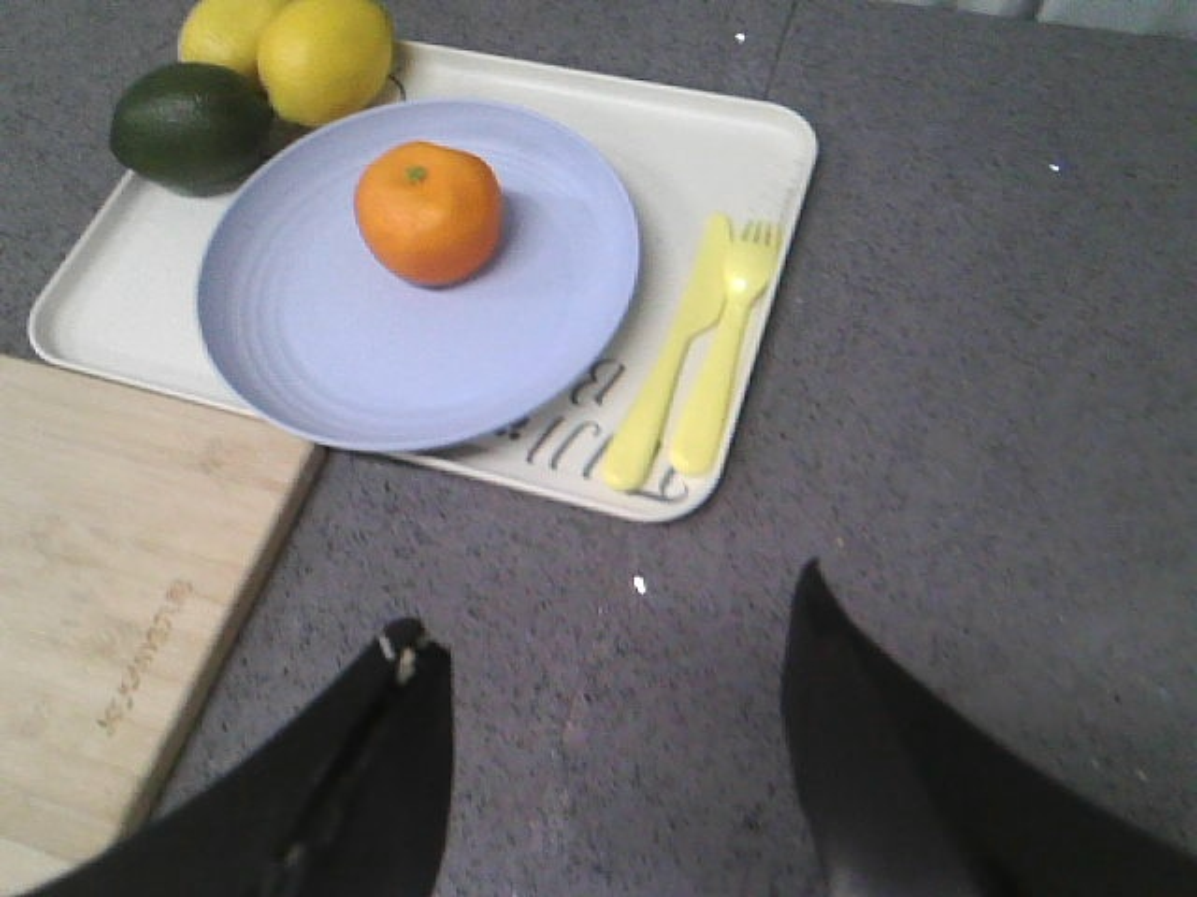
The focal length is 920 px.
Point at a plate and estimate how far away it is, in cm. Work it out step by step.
Pixel: (360, 359)
Edges: (205, 349), (629, 200)
Apparent size = √((629 − 205)² + (349 − 200)²) = 449 px
Actual size ≈ 23.3 cm
Distance = focal length × actual size / apparent size = 920 × 23.3 / 449 = 47.7 cm
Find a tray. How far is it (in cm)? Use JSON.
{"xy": [692, 154], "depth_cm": 52.8}
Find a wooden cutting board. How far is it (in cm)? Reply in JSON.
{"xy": [146, 505], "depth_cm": 43.9}
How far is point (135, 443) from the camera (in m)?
0.46
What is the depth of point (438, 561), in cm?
42.6
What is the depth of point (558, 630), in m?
0.41
